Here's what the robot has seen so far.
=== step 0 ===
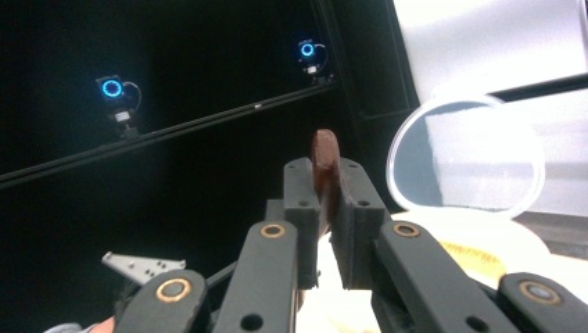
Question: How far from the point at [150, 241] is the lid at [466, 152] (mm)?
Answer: 1138 mm.

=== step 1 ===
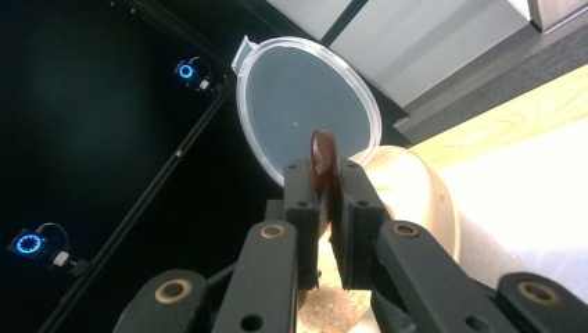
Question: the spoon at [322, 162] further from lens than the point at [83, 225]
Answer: No.

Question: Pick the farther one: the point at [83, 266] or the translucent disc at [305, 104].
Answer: The point at [83, 266].

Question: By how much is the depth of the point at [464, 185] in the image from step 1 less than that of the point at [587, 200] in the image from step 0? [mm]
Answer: 1111 mm.

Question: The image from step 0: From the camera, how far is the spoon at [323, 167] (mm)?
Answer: 93 mm.

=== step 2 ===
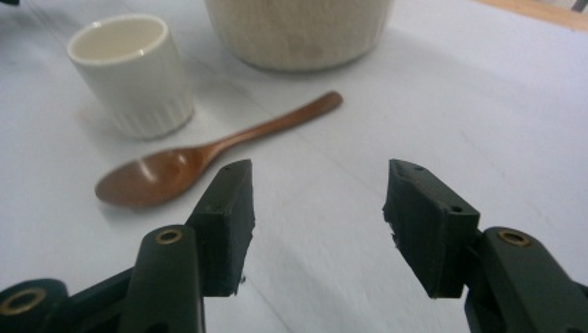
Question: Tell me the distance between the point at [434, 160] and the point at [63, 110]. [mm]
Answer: 306 mm.

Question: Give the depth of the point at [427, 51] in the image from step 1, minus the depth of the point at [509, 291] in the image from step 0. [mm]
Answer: 1608 mm.

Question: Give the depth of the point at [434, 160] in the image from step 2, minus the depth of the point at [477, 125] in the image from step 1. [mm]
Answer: -211 mm.

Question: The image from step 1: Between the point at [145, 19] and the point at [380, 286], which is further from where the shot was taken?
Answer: The point at [145, 19].

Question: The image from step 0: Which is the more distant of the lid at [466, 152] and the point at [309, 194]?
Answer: The lid at [466, 152].

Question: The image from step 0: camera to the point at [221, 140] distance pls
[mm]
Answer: 1253 mm.

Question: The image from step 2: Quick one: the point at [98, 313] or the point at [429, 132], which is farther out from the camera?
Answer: The point at [429, 132].

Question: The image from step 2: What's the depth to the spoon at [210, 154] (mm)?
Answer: 209 mm.

